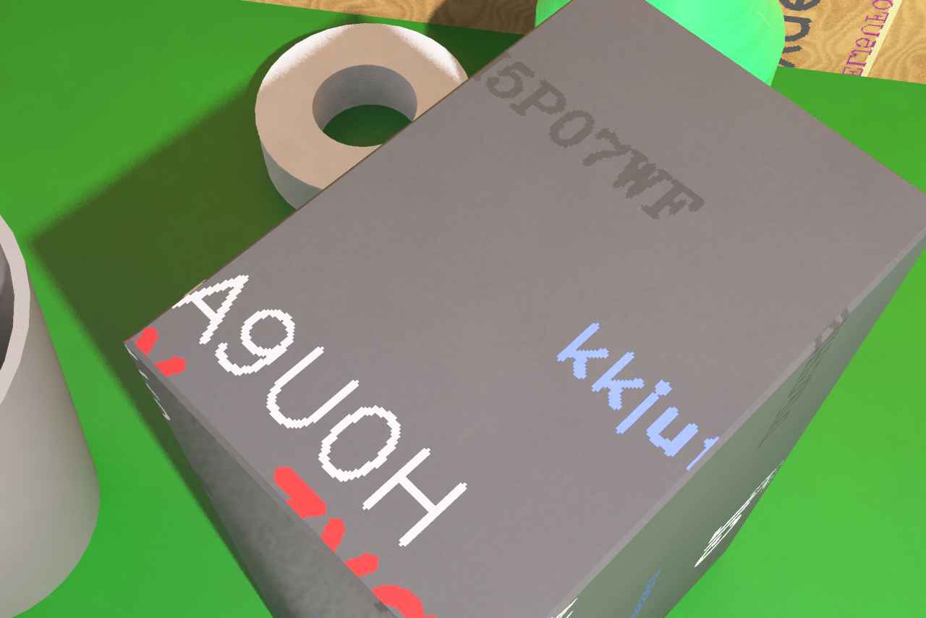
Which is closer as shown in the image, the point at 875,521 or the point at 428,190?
the point at 428,190

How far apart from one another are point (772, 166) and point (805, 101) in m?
0.224

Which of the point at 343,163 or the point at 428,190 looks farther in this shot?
the point at 343,163

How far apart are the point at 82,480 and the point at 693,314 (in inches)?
7.19

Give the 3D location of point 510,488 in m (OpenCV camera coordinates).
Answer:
(0.006, 0.022, 0.140)

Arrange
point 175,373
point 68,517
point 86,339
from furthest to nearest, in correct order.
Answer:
point 86,339
point 68,517
point 175,373

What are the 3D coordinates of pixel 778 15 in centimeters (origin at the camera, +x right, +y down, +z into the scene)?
(7.4, -6.8, 26.6)

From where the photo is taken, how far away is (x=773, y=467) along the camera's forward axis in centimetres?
23.2

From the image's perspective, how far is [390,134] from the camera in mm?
365

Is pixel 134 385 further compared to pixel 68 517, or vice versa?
pixel 134 385

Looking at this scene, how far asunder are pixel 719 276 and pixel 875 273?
2.1 cm

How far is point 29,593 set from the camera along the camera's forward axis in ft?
0.919

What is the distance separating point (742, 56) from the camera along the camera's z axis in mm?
254

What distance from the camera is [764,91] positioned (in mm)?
171

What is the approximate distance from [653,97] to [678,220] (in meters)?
0.022

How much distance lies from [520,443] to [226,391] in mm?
38

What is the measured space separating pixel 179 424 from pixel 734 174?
0.287 ft

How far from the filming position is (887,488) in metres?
0.306

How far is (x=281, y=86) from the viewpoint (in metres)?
0.350

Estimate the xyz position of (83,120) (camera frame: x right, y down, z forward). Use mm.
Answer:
(-122, -61, 367)

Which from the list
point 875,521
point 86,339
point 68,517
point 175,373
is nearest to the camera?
point 175,373

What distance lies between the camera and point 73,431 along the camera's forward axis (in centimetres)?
26.6

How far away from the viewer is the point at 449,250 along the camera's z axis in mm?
157
